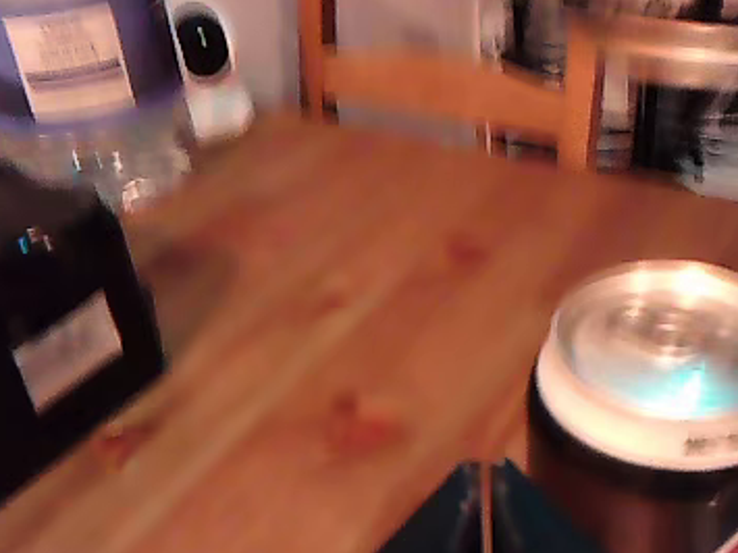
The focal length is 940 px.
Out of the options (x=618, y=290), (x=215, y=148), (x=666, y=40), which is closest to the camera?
(x=666, y=40)

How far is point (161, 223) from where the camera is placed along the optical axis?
744 millimetres

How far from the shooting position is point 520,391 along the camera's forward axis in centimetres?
53.9

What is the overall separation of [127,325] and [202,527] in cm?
13.4

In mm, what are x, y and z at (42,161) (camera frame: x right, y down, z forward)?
(-241, -86, 728)

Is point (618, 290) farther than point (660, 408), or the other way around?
point (618, 290)

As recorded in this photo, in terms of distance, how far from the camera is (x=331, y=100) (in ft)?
3.238

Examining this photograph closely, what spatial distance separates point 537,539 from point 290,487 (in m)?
0.403

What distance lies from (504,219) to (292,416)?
9.91 inches

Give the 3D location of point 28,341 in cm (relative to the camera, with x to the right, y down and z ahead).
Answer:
(-17.3, 3.4, 49.9)

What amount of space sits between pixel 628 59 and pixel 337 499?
1.124 ft

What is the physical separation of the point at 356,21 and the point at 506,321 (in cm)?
69.1

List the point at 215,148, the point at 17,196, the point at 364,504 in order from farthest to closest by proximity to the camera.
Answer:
the point at 215,148
the point at 17,196
the point at 364,504

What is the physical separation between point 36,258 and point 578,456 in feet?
1.219

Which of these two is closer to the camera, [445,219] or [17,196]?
[17,196]

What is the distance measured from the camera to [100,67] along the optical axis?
0.695 metres

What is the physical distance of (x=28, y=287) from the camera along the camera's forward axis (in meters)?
0.495

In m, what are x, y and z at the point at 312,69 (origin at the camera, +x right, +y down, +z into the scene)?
(-0.057, -0.214, 0.984)

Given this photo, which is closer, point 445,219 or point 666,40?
point 666,40

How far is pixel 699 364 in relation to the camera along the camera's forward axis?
0.195 metres

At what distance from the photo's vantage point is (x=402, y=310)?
61.7cm

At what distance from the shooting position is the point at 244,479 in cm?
50.4

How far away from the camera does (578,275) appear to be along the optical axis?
0.633 meters
